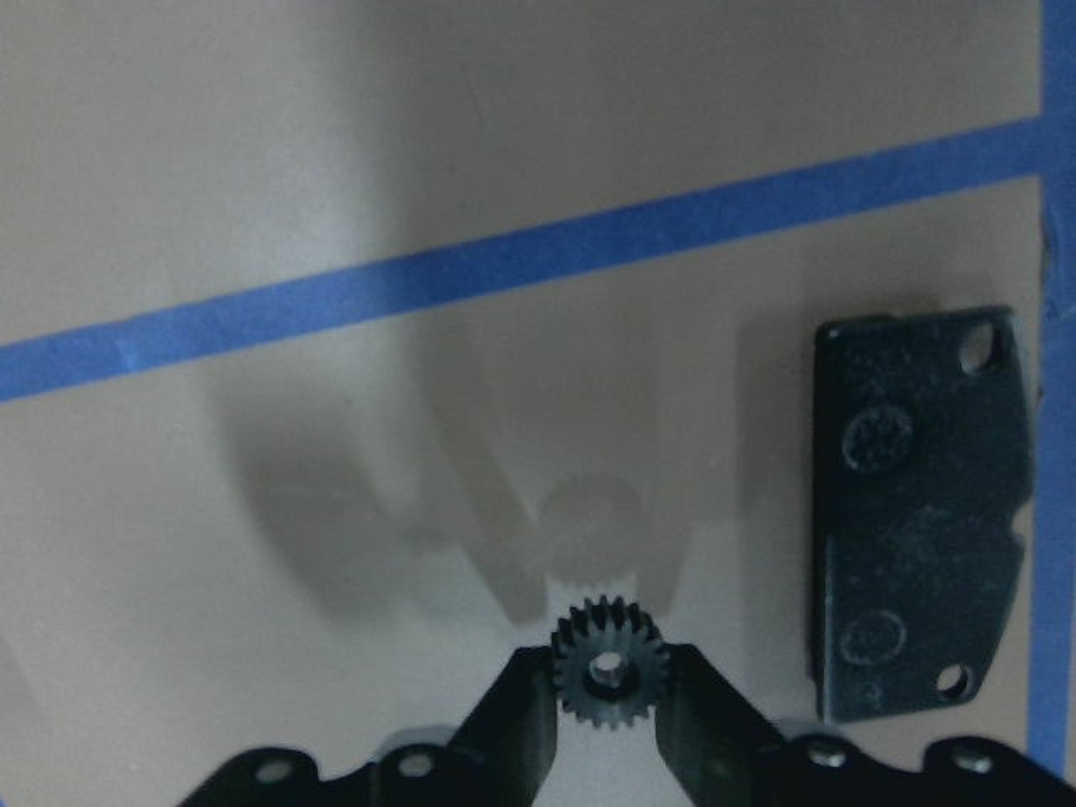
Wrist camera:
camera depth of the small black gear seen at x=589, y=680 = 15cm
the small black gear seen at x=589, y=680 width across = 2cm
